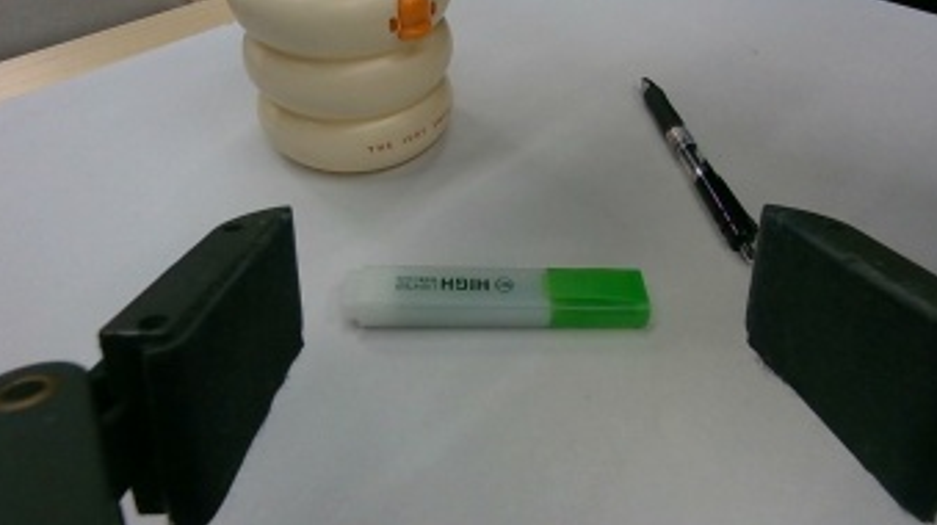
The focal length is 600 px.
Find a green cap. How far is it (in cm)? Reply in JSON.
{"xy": [598, 297], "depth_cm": 23.5}
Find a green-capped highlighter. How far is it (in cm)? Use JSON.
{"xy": [407, 297], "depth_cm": 23.3}
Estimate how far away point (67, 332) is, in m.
0.23
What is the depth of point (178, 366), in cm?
6.4
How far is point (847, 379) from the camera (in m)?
0.08
